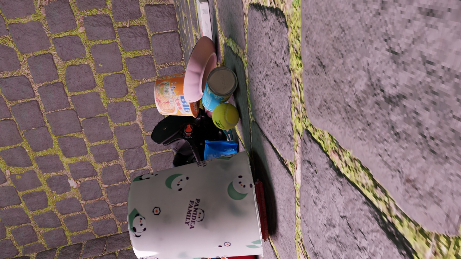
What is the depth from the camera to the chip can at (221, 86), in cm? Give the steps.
Opposite edges: (232, 70), (205, 108)
Physical size parallel to the image plane ≈ 11.8 cm
Apparent size = √((232 - 205)² + (108 - 70)²) = 47 px
Focal length ≈ 330 px
Distance from the camera = focal length · physical size / apparent size = 330 · 11.8 / 47 = 82.9 cm
